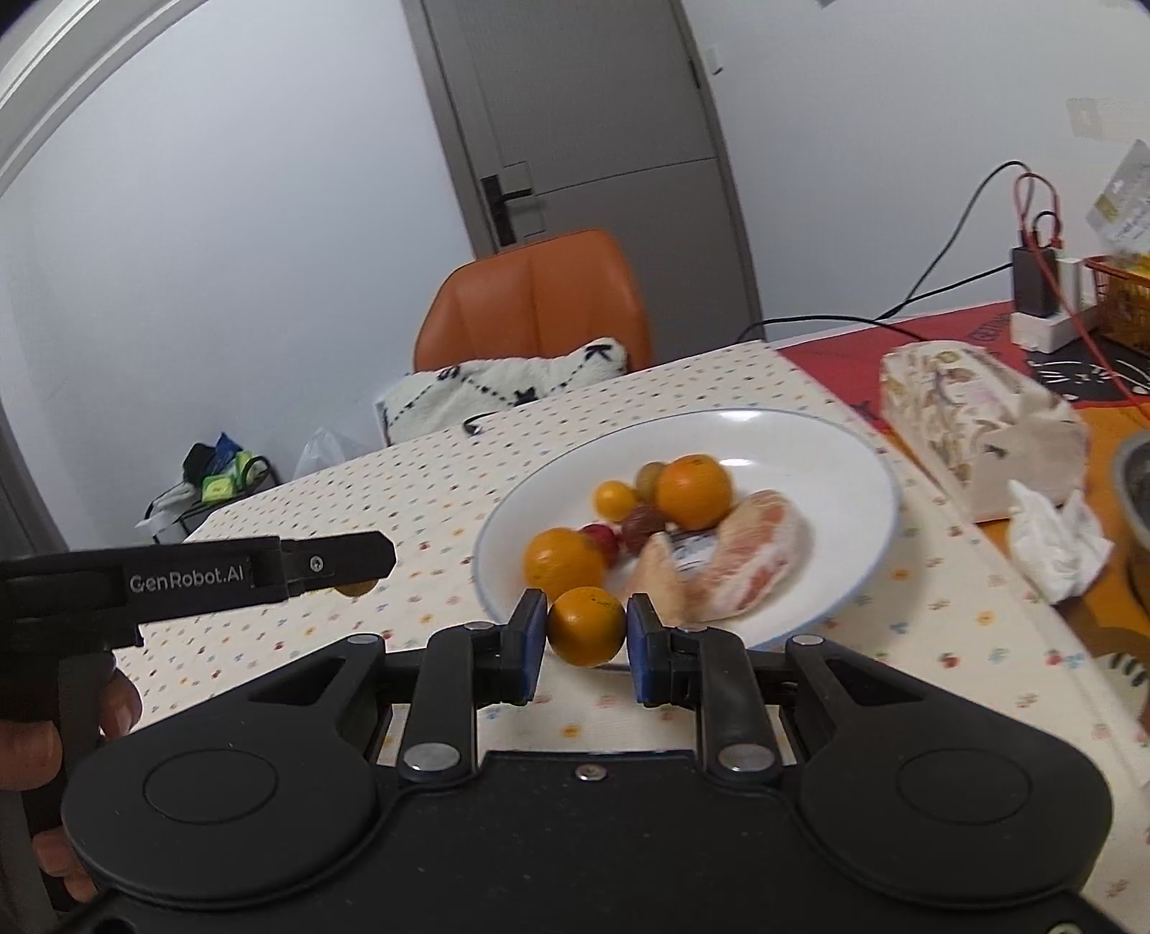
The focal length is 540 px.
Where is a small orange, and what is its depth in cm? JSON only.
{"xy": [585, 626], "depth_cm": 12.5}
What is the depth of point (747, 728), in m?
0.06
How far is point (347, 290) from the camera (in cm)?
157.3
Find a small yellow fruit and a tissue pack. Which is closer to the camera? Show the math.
Small yellow fruit: pixel (614, 499), depth ≈ 29.8 cm
Tissue pack: pixel (978, 424), depth ≈ 20.6 cm
Comparison: 20.6 < 29.8
Closer to the camera: tissue pack
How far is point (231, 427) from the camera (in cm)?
170.2
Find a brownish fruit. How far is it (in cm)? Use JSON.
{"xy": [650, 477], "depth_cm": 30.1}
